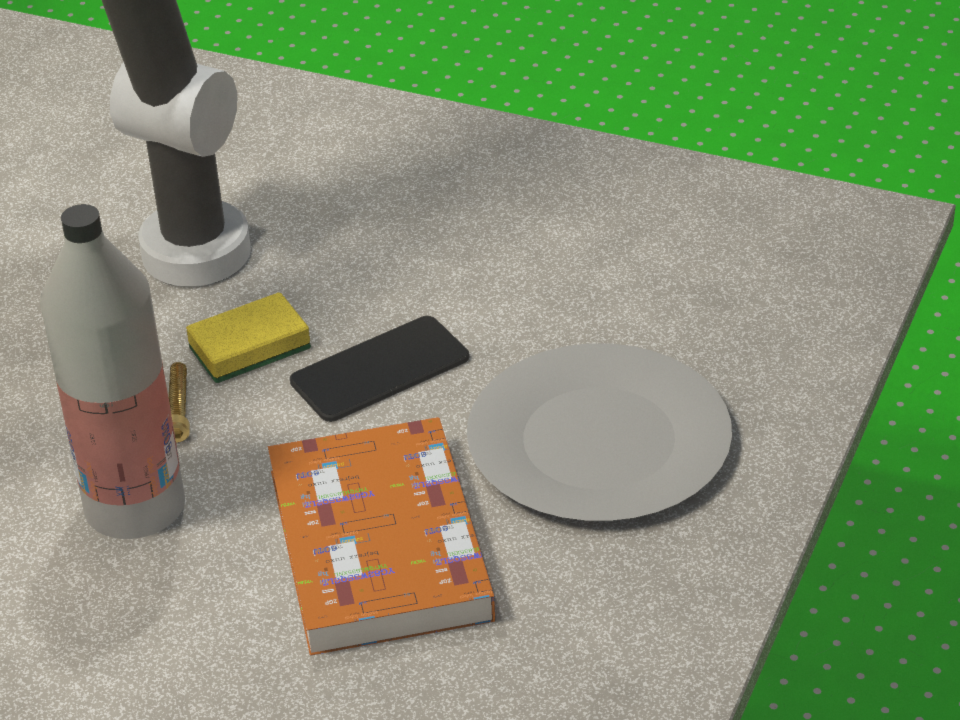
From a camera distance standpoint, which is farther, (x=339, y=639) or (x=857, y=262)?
(x=857, y=262)

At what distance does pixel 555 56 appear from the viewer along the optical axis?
3715 mm

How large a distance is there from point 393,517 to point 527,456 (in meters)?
0.15

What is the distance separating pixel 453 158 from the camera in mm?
2326

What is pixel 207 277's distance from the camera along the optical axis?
7.113ft

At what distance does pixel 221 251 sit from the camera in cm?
216.2

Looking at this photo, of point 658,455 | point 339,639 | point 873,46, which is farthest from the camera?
point 873,46

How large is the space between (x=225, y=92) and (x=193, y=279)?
0.19m

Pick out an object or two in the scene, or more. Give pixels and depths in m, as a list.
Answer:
- phone (378,368): 2.060 m
- bottle (111,383): 1.801 m

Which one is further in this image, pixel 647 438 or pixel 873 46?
pixel 873 46

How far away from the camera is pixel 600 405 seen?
201.6cm

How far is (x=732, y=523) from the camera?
190.0 centimetres

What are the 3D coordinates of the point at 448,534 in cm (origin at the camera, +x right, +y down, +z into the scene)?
(-2.6, 14.5, 185.9)

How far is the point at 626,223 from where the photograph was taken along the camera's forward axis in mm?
2229

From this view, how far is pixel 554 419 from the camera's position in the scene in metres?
2.00

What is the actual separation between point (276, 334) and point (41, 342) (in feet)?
0.76

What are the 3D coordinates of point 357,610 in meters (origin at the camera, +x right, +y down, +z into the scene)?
(-0.098, 0.201, 1.797)

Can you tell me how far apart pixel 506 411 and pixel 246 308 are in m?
0.28
